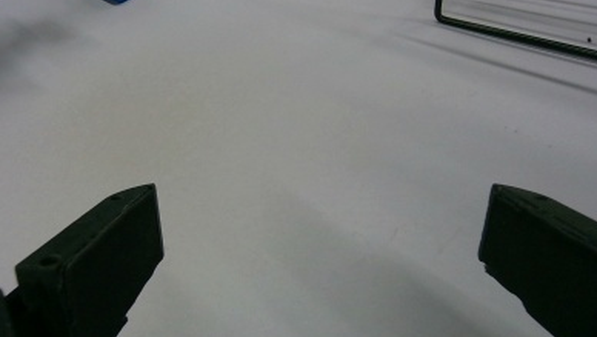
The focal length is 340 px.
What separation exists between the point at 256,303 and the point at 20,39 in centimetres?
41.4

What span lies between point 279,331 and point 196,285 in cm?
4.3

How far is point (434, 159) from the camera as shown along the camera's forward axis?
0.164 m

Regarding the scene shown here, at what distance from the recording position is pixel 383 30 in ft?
0.782

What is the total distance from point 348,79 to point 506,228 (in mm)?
151

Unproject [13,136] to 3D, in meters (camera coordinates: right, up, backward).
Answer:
(-0.216, 0.025, -0.245)

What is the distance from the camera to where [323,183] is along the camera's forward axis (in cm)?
16.7

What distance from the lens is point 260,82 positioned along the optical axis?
0.228m

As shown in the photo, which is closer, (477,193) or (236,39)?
(477,193)

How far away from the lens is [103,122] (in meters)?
0.233

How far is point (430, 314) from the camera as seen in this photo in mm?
123

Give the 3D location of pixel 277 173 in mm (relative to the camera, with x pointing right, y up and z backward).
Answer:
(-11, -2, -176)

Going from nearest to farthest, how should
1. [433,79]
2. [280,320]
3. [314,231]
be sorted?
[280,320]
[314,231]
[433,79]

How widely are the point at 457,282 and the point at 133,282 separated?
11.3 cm

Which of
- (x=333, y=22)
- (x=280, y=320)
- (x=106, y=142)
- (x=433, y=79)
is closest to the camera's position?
(x=280, y=320)

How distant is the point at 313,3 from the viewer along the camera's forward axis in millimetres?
281

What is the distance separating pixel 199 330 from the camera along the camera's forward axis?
13.4cm

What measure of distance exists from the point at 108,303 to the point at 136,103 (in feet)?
0.668

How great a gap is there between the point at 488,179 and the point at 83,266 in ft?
0.512

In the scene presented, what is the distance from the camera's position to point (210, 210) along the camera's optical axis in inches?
6.68

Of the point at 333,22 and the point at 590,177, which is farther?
the point at 333,22

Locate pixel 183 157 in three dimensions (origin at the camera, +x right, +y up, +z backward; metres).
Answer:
(-0.068, 0.006, -0.197)

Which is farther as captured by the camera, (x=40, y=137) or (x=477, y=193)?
(x=40, y=137)
